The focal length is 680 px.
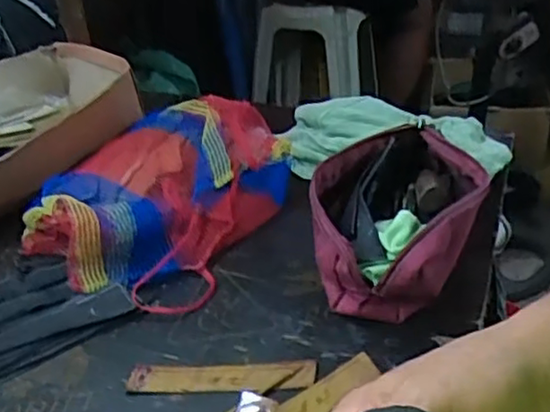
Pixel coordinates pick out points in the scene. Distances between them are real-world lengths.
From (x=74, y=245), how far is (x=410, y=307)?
25.4cm

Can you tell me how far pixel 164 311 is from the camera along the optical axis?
0.50m

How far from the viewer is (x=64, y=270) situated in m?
0.54

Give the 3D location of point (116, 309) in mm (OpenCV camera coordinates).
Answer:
(-118, 77, 498)

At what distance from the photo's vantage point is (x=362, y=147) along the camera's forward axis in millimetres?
569

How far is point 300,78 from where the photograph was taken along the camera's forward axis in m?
2.44

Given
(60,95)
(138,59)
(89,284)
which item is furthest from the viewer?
(138,59)

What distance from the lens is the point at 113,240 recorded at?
20.42 inches

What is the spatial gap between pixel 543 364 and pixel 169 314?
0.29 m

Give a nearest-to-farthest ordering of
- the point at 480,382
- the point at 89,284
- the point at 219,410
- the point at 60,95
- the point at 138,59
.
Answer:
the point at 480,382
the point at 219,410
the point at 89,284
the point at 60,95
the point at 138,59

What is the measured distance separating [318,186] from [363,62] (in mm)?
1565

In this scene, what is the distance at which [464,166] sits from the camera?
1.803 ft

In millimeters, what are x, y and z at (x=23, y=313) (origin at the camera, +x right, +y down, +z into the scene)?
(-189, 81, 504)

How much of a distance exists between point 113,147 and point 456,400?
458 millimetres

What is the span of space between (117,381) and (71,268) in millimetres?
110

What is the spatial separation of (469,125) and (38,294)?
41.2 cm

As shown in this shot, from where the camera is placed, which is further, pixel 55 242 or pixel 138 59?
pixel 138 59

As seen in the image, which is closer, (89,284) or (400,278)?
(400,278)

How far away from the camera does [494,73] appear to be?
152.8cm

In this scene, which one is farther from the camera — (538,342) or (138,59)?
(138,59)

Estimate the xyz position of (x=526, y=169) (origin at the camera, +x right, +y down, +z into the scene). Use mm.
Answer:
(668, -97, 1824)

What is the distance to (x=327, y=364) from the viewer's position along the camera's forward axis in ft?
1.51

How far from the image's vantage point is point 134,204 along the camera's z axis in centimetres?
53.4
